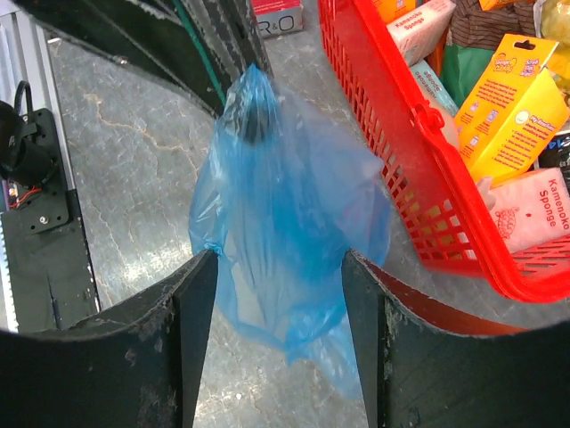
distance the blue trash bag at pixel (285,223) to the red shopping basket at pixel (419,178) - 25.8 cm
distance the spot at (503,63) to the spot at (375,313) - 38.0 cm
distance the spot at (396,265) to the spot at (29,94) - 63.4 cm
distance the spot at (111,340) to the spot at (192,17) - 7.5 cm
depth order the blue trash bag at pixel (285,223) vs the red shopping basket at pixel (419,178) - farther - the red shopping basket
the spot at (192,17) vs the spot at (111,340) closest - the spot at (111,340)
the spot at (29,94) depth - 56.5 cm
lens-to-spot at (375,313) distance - 9.7 cm
